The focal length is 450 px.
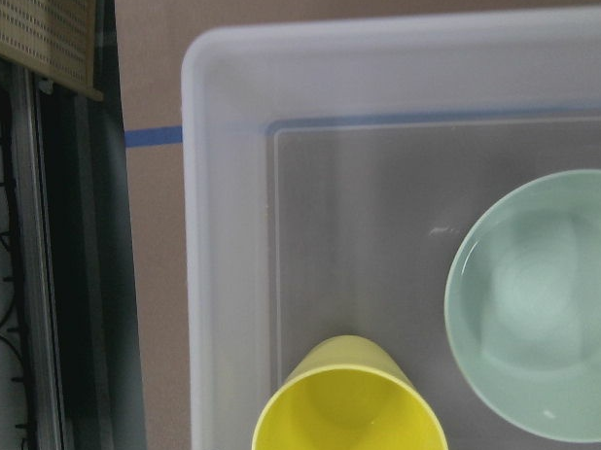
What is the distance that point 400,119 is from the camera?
28.2 centimetres

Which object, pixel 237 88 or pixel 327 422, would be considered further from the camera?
pixel 327 422

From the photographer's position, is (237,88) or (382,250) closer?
(237,88)

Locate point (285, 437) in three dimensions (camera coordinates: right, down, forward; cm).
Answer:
(-0.8, 11.4, 24.3)

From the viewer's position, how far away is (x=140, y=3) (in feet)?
0.99

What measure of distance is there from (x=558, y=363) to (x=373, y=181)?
15.9 centimetres

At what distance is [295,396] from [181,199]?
0.477ft

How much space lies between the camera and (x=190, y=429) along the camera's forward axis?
1.009 feet

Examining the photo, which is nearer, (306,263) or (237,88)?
(237,88)

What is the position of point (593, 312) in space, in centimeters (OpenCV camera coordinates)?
(17.9, 5.3, 27.4)

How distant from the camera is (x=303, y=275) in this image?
295mm

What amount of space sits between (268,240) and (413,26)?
15.4cm

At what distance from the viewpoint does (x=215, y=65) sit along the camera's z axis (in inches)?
8.52

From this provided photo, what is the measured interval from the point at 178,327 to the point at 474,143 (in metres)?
0.23

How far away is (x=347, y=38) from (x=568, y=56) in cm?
11.8

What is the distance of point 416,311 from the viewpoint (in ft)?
0.94

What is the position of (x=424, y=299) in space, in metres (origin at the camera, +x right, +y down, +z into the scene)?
(0.078, 0.047, 0.285)

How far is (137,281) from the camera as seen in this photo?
30.9 centimetres

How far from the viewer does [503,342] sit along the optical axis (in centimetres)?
27.9

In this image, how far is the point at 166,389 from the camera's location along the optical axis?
0.31 meters

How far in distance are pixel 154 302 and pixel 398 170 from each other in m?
0.18
